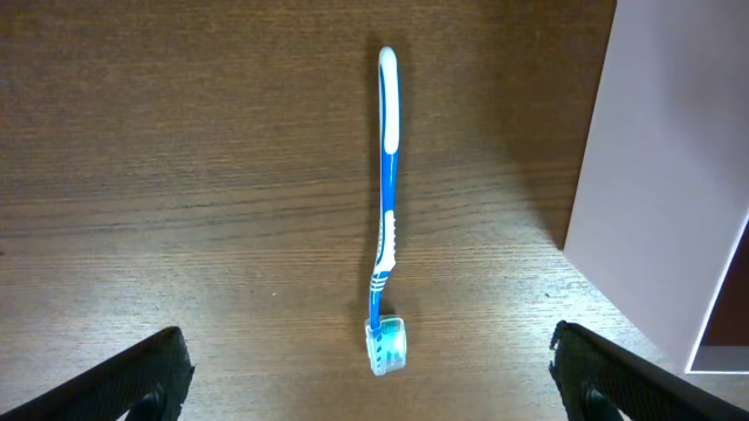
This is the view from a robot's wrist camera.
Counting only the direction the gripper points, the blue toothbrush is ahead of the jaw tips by 108 mm.
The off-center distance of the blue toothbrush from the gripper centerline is 5 mm right.
